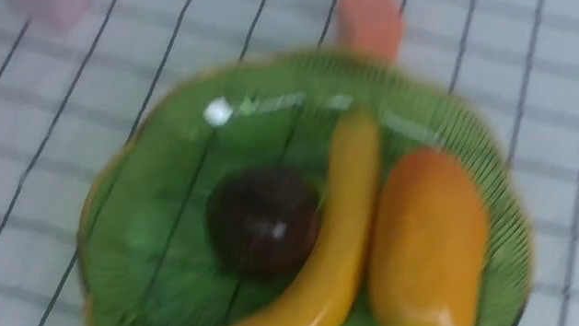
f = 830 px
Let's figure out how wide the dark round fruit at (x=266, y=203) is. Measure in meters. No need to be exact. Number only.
0.06
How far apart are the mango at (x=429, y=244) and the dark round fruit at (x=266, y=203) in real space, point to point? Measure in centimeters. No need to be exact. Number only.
9
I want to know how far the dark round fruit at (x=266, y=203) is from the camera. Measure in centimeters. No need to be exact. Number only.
46
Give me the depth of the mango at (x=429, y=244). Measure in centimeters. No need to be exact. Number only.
46
